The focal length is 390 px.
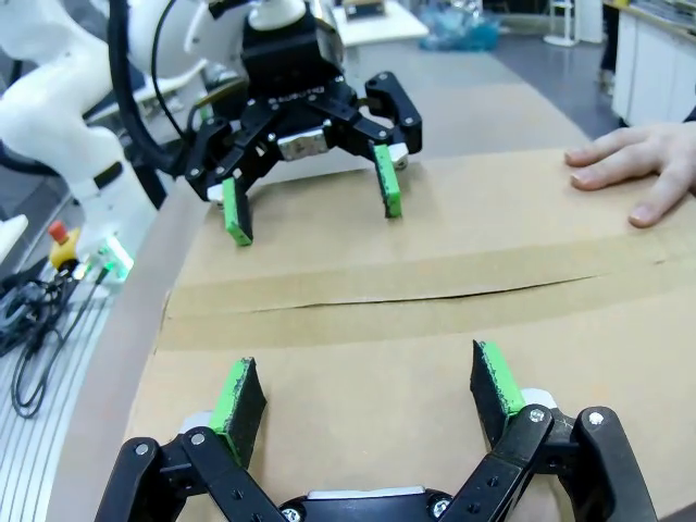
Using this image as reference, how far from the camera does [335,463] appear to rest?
0.397ft

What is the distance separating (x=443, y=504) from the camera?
0.071m

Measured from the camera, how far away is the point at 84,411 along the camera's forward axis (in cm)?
28.5

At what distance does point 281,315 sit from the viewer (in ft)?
0.584

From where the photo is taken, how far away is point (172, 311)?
19.6 cm

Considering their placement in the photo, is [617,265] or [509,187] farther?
[509,187]

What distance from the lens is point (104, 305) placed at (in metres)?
0.587

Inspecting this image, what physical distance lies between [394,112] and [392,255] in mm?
100

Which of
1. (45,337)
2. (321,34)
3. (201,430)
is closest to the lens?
(201,430)

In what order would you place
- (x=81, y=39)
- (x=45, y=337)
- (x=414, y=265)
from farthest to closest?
(x=45, y=337), (x=81, y=39), (x=414, y=265)

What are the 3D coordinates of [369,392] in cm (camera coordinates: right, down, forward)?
(0.8, 4.5, 14.0)

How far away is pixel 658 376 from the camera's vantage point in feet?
0.390

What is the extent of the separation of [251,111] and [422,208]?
0.438ft

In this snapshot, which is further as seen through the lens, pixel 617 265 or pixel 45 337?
pixel 45 337

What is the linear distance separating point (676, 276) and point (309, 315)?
0.184 meters

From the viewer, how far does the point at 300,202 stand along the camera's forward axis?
0.251 metres

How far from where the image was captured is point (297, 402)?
0.461 ft

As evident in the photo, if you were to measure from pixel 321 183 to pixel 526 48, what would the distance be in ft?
13.851

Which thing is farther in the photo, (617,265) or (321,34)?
(321,34)

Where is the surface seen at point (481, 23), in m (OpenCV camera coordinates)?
(1.210, -2.246, 2.964)

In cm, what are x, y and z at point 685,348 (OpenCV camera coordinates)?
(14.5, 3.4, 12.3)

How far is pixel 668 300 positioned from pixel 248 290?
212 millimetres

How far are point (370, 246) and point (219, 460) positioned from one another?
5.65 inches
